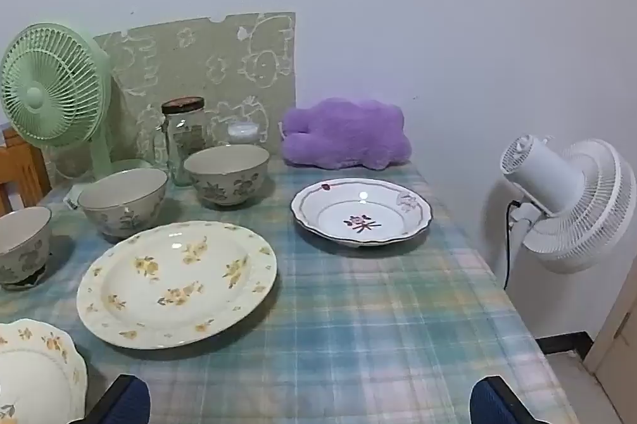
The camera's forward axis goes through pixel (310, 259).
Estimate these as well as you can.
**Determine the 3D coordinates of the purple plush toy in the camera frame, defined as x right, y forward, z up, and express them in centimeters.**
(5.1, 64.0, 23.1)

